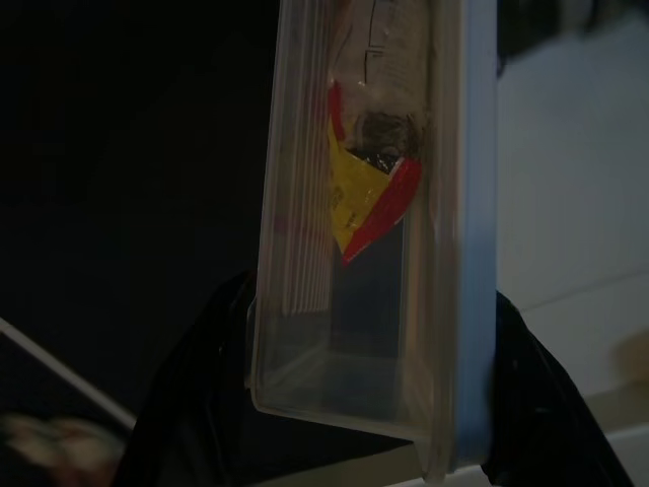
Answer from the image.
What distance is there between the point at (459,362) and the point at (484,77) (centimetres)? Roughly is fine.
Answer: 6 cm.
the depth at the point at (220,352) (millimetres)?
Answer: 79 mm.
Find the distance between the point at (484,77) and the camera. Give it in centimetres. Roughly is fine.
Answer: 9 cm.
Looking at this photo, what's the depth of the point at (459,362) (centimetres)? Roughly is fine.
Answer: 8 cm.
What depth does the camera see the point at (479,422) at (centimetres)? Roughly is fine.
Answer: 8 cm.
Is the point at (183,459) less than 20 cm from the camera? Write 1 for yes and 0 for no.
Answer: 1
